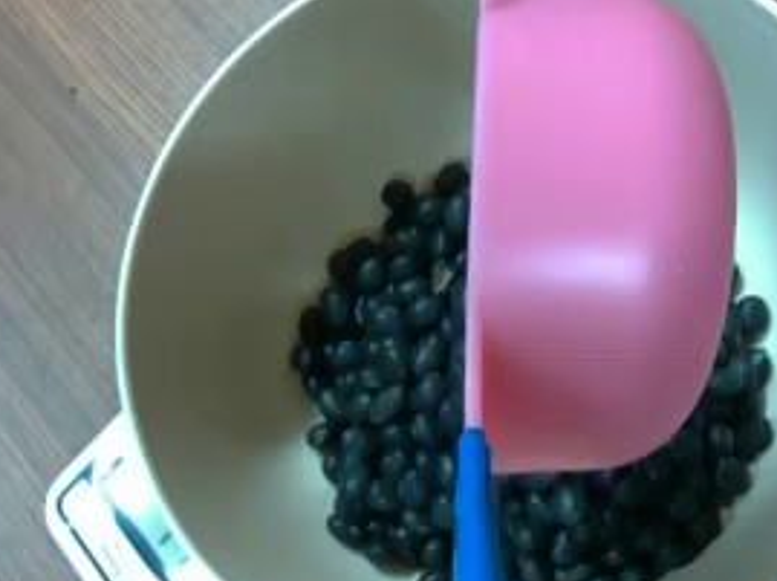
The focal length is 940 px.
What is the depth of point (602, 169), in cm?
12.3
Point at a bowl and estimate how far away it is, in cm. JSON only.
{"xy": [330, 105], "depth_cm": 23.4}
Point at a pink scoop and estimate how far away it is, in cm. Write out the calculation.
Location: (602, 163)
Edge pixels: (473, 220), (732, 230)
Size in pixels = √((732 − 473)² + (230 − 220)²) = 259 px
True size ≈ 3.6 cm
Depth = focal length × true size / size in pixels = 940 × 3.6 / 259 = 13.1 cm
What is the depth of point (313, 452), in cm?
24.8
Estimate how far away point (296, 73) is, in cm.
22.4
